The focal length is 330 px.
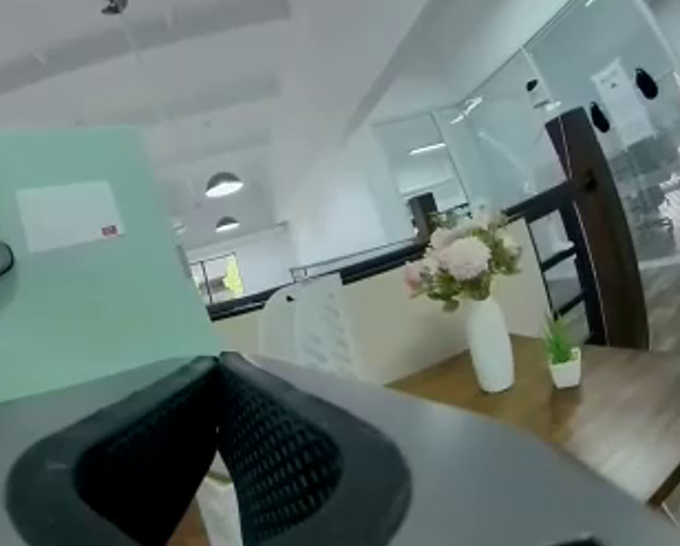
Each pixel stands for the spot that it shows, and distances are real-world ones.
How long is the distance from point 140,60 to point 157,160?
2795 mm

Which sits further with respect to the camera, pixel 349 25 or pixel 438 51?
pixel 438 51

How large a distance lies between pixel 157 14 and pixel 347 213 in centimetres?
304.7

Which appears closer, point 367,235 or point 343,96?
point 343,96

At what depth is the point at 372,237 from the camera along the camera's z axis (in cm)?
374.1

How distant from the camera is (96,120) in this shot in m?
3.122

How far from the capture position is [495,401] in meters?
0.604

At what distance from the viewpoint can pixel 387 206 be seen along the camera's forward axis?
3.512 m

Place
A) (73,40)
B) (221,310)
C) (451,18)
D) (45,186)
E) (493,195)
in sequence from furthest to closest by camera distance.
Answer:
(493,195) > (451,18) > (73,40) > (221,310) > (45,186)

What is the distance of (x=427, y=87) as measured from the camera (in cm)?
376.8

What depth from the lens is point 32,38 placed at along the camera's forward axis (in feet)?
5.239

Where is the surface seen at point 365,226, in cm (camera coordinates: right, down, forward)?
(28.8, -50.4, 379.5)

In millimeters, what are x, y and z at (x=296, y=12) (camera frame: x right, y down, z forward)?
(-269, -2586, 2718)

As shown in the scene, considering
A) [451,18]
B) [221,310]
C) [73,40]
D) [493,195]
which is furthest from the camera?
[493,195]

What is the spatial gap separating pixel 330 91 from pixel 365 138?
71.2 centimetres

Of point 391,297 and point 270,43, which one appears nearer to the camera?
point 391,297

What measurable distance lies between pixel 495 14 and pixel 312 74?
6.566 ft

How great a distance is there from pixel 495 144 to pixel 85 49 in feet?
15.239

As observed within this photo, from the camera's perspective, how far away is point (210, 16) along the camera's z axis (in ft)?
8.164

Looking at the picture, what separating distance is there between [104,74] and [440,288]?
3779 mm

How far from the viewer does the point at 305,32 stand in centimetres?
276.7

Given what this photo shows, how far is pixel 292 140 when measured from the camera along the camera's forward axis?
4442mm

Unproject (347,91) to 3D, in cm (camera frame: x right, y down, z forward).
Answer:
(13.8, -151.1, 262.5)
